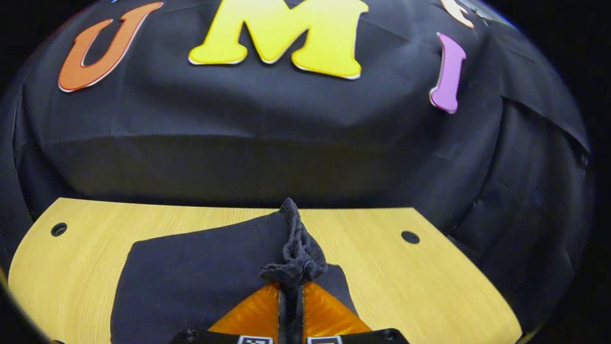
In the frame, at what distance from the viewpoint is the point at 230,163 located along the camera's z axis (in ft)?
1.406

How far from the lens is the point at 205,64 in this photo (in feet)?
1.092

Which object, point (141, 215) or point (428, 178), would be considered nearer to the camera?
point (141, 215)

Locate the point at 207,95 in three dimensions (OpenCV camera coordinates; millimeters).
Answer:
(-190, -181, 358)

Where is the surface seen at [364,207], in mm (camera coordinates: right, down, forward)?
(176, 114, 582)

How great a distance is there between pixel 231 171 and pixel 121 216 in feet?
0.978

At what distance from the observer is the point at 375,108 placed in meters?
0.448

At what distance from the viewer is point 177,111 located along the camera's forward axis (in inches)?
13.74

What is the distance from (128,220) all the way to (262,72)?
0.461 meters

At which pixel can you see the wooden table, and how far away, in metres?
[439, 285], 0.306 metres

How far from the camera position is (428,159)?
55.8 centimetres

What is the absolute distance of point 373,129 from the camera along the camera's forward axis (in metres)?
0.471

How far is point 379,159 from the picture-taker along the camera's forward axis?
0.514 meters

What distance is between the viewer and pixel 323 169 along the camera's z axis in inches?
19.25

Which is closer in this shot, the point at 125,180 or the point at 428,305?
the point at 428,305

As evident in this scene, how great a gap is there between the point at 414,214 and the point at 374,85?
18.56 inches

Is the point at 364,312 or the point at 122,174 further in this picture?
the point at 122,174

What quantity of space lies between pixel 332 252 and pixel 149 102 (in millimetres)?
519
